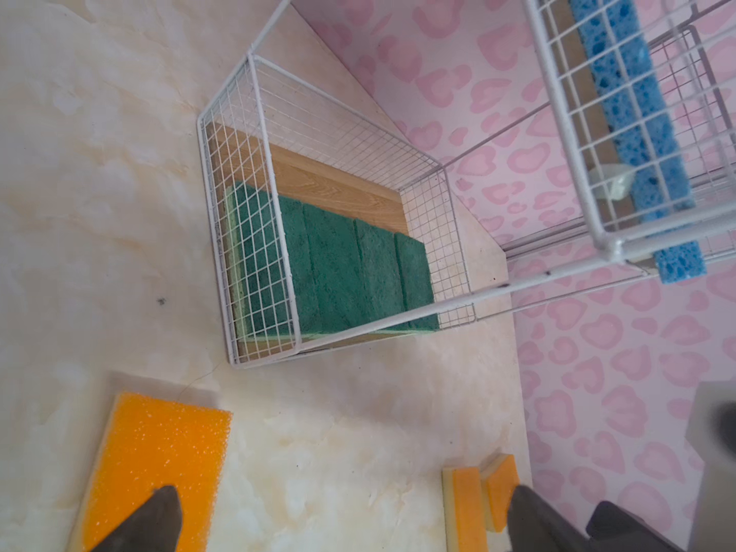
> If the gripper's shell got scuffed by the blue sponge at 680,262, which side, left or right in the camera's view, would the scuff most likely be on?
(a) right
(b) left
a
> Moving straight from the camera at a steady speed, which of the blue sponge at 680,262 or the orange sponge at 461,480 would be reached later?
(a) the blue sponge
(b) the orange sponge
b
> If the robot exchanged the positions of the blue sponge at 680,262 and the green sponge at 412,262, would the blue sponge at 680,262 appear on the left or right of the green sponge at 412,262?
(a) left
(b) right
a
